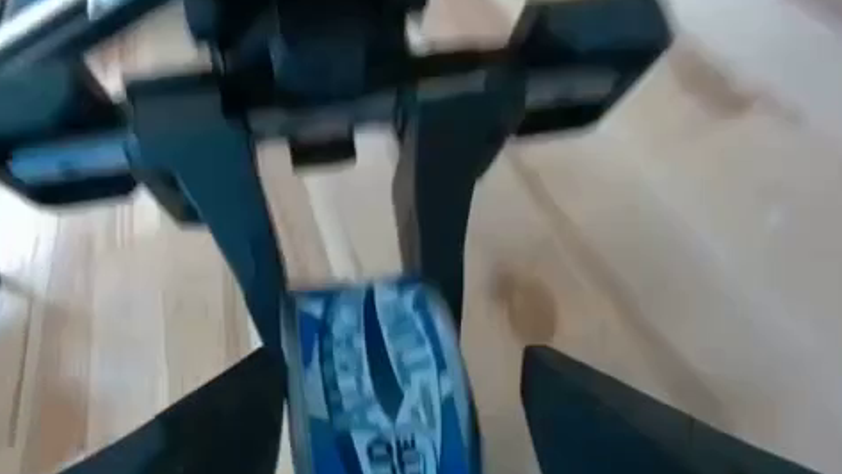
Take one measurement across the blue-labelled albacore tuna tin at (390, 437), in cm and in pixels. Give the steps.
Real span: about 3.3 cm
Opposite edges: (293, 446), (476, 431)
Apparent span = sqrt((476 - 293)^2 + (446 - 431)^2) = 184 px
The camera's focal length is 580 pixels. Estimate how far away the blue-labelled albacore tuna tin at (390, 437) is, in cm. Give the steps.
Depth = focal length * real span / apparent span = 580 * 3.3 / 184 = 10.4 cm
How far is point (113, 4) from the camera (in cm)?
47.5
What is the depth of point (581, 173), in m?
0.229
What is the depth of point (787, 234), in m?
0.185
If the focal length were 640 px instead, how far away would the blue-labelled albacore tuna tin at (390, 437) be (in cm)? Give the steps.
Depth = focal length * real span / apparent span = 640 * 3.3 / 184 = 11.5 cm
